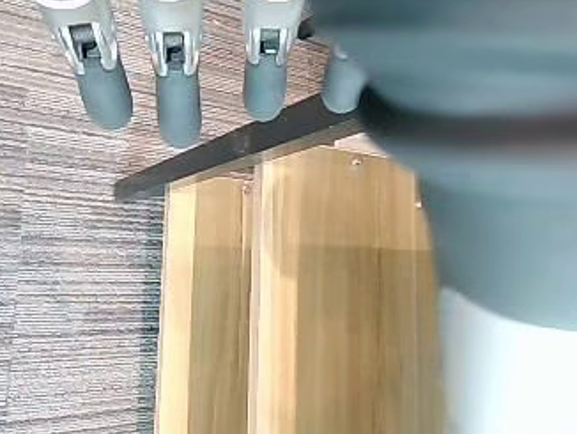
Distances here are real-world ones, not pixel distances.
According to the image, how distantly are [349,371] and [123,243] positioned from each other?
32.3cm

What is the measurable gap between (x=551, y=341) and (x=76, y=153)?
22.16 inches

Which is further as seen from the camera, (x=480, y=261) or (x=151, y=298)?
(x=151, y=298)

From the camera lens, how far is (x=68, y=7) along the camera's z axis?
0.395 feet

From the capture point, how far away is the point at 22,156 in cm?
52.1

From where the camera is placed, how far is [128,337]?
0.586 metres

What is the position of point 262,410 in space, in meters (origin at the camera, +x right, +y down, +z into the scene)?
(-0.018, 0.130, 0.362)

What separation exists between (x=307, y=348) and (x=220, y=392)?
188mm

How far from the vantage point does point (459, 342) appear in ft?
0.235

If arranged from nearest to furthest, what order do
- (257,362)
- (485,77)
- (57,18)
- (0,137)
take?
1. (485,77)
2. (57,18)
3. (257,362)
4. (0,137)

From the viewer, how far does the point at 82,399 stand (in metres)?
0.550

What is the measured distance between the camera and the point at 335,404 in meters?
0.365

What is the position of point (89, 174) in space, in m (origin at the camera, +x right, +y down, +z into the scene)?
(-0.221, -0.048, 0.565)

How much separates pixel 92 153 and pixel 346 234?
13.03 inches

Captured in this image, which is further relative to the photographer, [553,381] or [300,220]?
[300,220]

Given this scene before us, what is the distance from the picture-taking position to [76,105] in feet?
1.835

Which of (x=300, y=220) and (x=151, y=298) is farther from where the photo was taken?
(x=151, y=298)

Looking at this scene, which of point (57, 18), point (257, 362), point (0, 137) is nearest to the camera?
point (57, 18)

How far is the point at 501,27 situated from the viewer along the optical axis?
0.166 ft

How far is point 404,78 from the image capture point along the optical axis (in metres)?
0.059

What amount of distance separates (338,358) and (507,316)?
31.4cm

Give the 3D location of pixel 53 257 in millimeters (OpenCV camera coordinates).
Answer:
(-250, 44, 538)

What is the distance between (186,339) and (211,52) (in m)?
0.367
